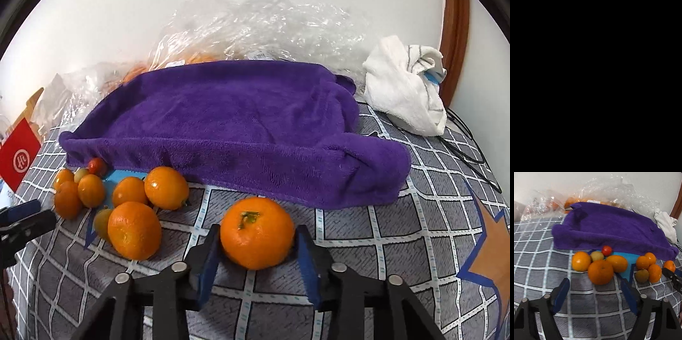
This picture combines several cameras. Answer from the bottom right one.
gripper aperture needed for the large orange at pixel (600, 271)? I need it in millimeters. 40
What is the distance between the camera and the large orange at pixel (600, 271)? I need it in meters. 0.121
